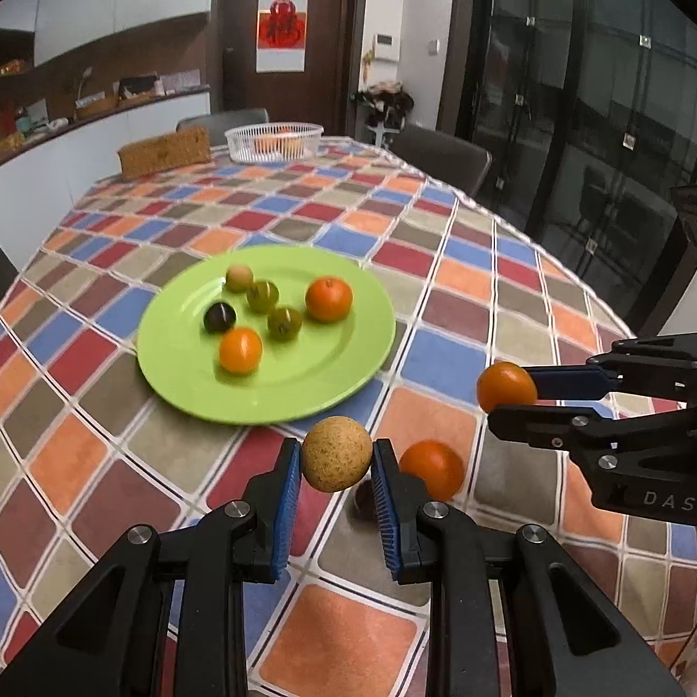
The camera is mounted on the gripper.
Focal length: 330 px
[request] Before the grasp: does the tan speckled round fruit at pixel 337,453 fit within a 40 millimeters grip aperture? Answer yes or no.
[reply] yes
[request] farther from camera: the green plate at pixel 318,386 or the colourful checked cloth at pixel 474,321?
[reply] The colourful checked cloth is more distant.
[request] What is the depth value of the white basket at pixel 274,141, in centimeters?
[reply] The camera is 62.3 centimeters from the white basket at pixel 274,141.
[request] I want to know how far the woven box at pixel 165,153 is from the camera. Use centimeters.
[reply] 64.9 centimeters, roughly.
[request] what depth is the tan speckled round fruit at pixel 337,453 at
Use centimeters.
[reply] 10.6 centimeters, roughly.
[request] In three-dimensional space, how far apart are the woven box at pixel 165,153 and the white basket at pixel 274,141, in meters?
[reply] About 0.307 meters apart.
